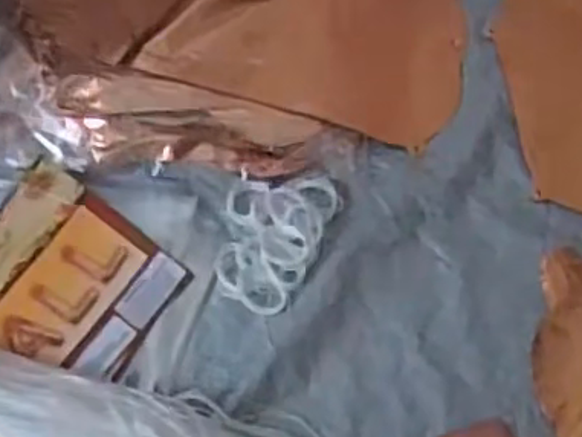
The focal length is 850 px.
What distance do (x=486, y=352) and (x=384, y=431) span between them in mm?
99

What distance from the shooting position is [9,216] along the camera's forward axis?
73.3cm

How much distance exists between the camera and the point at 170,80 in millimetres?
707

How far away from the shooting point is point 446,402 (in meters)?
0.653

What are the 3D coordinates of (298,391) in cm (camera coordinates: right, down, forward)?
(0.6, 13.3, 66.4)

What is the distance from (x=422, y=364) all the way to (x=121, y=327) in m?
0.240

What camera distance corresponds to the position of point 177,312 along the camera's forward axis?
0.697m

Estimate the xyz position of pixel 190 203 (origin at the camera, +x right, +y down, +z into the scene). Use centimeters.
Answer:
(-8.5, -1.3, 73.1)

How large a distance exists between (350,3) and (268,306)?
26.6 centimetres

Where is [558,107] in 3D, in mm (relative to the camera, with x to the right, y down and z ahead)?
(228, -94, 710)

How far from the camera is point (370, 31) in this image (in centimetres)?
72.1

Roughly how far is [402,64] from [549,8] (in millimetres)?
148

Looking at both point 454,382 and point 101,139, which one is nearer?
point 454,382

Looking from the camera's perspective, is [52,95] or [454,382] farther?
[52,95]

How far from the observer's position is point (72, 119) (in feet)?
2.386

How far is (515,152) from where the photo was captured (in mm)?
702

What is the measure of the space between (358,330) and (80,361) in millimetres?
220

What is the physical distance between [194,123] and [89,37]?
11.2 centimetres

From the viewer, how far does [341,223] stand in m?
0.693

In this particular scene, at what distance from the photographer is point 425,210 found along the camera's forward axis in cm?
69.5
